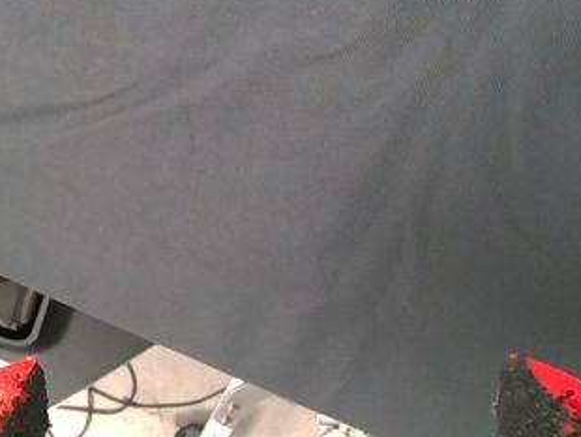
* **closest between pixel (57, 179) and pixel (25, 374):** pixel (25, 374)
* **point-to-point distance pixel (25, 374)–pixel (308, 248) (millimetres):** 166
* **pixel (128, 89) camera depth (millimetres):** 236
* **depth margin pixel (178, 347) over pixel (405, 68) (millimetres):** 46
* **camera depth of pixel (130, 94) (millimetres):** 237
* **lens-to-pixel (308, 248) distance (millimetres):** 250
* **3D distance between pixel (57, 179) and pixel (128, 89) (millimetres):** 43
